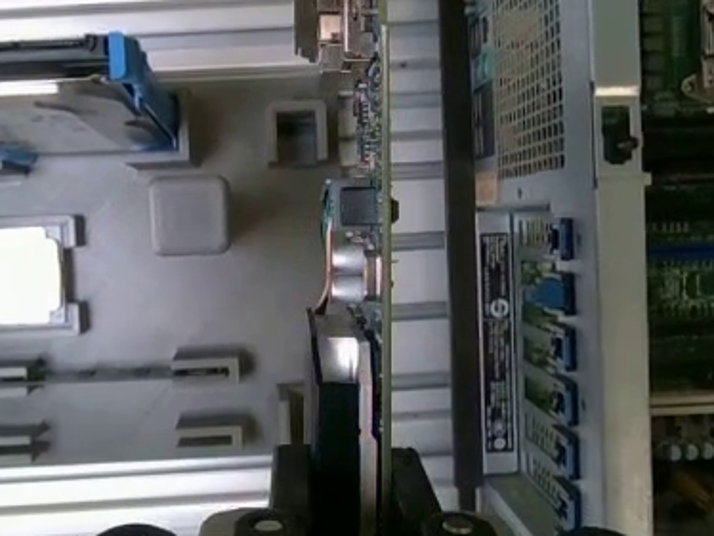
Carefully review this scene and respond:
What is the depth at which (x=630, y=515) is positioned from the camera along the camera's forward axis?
267 millimetres

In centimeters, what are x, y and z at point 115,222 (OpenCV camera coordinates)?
(-13.1, -2.5, 40.0)

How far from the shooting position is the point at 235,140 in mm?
405

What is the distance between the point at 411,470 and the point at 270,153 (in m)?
0.248

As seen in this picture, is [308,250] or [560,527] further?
[308,250]

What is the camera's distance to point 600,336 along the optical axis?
26.5 cm

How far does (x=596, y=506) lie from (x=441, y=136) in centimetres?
21.9

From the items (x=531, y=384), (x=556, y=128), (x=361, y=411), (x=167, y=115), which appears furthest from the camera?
(x=531, y=384)

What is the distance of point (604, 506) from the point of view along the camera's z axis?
0.269 meters

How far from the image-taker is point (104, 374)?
40.4 cm

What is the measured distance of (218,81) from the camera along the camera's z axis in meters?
0.403

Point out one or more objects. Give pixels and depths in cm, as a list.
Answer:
- square silver chip (20, 275): 38.2 cm
- gpu (352, 269): 16.1 cm

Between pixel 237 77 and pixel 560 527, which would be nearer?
pixel 560 527

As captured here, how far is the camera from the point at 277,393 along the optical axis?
0.417 meters

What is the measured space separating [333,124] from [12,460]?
0.245 metres

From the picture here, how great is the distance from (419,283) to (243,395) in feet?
0.380

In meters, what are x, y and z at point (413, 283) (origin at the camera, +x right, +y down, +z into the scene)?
(0.031, 0.008, 0.427)

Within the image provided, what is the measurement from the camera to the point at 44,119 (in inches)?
11.77
